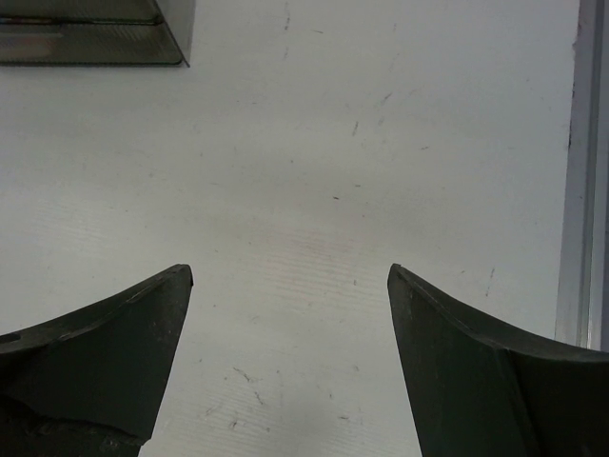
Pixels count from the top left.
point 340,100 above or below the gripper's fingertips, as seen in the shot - above
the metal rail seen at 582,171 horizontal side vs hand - right
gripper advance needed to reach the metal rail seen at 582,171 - 0.168 m
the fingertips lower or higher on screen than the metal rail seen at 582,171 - lower
